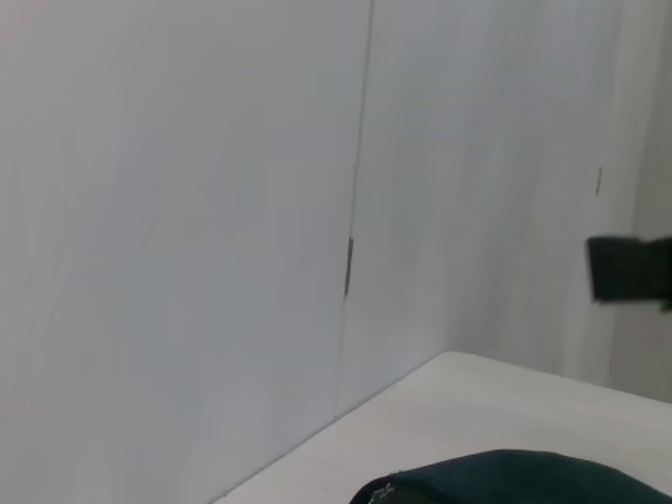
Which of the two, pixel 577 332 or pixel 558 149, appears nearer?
pixel 558 149

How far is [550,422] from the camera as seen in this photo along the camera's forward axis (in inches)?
28.74

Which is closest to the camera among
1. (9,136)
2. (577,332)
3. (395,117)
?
(9,136)

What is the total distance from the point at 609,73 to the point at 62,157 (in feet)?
3.222

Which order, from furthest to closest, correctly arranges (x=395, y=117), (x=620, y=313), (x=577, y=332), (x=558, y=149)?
(x=620, y=313) → (x=577, y=332) → (x=558, y=149) → (x=395, y=117)

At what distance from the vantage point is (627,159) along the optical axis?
4.756 feet

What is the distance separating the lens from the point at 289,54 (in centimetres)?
51.9

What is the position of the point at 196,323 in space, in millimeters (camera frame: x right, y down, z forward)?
(-77, 40, 494)

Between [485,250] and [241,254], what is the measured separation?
0.438m

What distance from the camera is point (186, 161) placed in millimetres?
457

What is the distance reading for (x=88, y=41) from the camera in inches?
15.09

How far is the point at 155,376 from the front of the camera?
47.2cm

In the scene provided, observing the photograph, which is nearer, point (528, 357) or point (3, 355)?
point (3, 355)

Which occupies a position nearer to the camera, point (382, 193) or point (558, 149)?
point (382, 193)

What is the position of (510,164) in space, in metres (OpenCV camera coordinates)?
(0.180, -0.090, 0.912)

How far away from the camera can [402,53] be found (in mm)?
647

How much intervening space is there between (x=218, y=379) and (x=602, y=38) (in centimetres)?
81.5

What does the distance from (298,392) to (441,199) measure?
242 millimetres

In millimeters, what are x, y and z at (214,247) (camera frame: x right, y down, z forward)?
(-67, -2, 493)

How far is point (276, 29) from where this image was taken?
504mm

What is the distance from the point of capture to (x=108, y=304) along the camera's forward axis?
428mm

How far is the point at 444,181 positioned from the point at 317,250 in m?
0.210

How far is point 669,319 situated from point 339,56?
3.962 ft
